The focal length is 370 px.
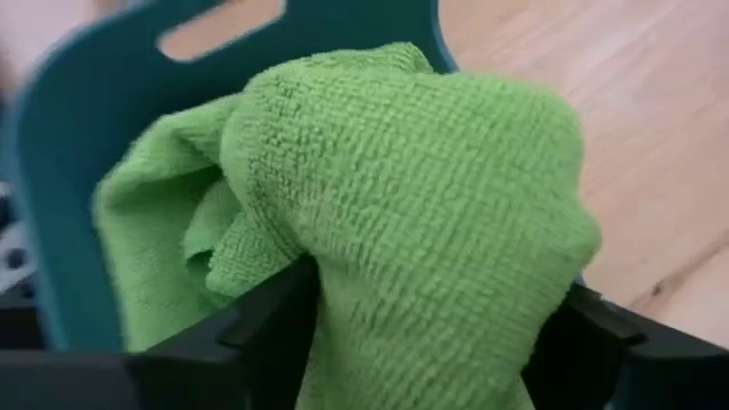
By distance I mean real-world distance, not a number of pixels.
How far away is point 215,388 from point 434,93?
64 millimetres

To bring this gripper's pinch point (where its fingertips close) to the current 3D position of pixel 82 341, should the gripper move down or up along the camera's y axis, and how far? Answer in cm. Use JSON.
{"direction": "down", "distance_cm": 2.4}

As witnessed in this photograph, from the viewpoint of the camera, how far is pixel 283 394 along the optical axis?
76 millimetres

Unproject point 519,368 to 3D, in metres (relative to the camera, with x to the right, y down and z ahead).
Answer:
(0.030, 0.032, 0.073)

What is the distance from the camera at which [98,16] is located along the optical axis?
18.8 centimetres

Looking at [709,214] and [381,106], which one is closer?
[381,106]

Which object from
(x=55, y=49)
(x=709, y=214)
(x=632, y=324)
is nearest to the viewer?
(x=632, y=324)

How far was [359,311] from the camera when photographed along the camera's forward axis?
3.05 inches

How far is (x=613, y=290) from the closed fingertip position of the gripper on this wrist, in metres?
0.122

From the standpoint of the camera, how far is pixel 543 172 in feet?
0.233

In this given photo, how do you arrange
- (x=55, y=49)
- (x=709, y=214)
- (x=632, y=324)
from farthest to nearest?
(x=709, y=214) → (x=55, y=49) → (x=632, y=324)

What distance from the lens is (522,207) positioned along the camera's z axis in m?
0.069

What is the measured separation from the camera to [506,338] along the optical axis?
70mm

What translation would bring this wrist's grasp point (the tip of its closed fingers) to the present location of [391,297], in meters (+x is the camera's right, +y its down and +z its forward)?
(-0.005, -0.002, -0.037)

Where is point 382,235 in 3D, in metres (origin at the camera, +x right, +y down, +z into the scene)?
(0.003, 0.005, 0.074)

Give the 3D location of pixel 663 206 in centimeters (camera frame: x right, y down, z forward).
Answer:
(14.3, -0.1, 17.6)

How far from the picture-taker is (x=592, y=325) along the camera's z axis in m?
0.063

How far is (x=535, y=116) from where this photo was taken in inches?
2.87

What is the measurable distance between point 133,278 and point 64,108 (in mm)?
70

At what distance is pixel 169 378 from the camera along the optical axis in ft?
0.133

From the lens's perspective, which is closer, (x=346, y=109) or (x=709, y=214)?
(x=346, y=109)

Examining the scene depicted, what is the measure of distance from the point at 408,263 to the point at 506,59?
15.8 centimetres

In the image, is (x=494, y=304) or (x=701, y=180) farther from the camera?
(x=701, y=180)

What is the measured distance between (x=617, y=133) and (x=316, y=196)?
173 millimetres

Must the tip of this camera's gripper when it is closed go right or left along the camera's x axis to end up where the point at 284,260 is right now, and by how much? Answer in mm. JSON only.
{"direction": "left", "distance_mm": 33}
